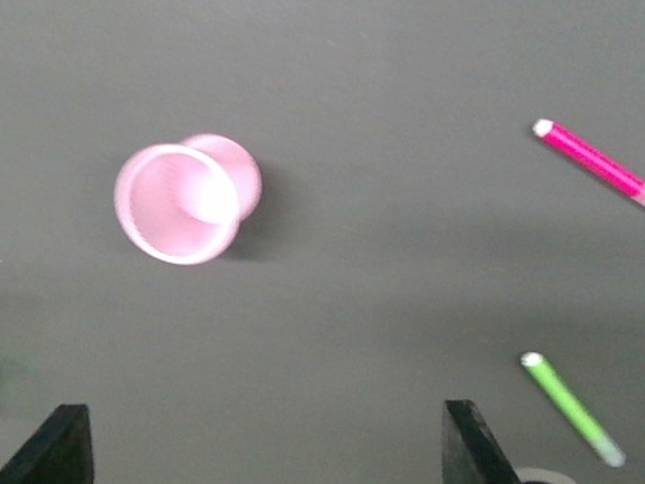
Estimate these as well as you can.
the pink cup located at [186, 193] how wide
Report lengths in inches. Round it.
4 in
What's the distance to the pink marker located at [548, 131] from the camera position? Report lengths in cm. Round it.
48 cm
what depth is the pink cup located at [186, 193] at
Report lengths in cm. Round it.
54 cm
